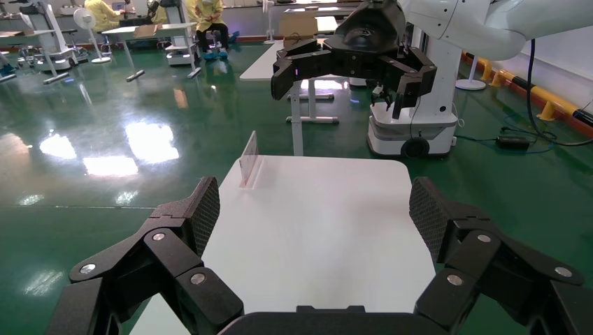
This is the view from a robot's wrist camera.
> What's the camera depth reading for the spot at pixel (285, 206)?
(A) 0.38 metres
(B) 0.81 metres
B
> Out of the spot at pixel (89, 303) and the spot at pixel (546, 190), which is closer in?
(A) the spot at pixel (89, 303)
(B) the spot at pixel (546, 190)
A
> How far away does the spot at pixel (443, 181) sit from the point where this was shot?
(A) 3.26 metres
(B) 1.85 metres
B
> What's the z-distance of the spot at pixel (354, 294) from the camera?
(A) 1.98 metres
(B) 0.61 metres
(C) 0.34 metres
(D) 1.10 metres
B
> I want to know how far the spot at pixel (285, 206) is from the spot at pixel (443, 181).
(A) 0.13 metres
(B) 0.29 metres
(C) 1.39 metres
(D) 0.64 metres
C
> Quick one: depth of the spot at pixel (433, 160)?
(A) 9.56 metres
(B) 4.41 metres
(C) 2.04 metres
C
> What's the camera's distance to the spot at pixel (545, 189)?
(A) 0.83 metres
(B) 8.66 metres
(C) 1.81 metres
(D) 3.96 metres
C
